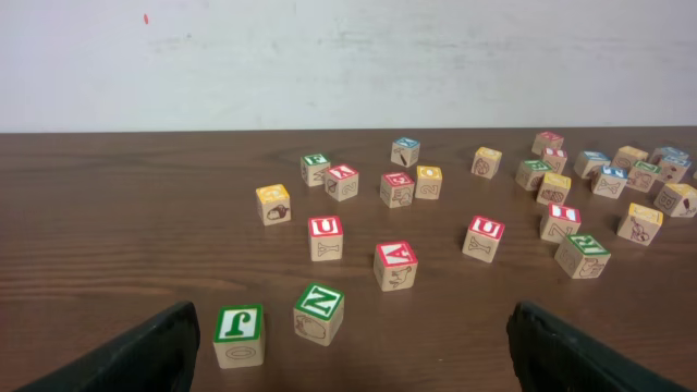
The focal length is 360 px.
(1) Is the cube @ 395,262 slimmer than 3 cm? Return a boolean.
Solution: False
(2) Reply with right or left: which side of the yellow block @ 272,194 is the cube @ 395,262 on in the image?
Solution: right
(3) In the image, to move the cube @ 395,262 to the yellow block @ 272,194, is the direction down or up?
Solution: up
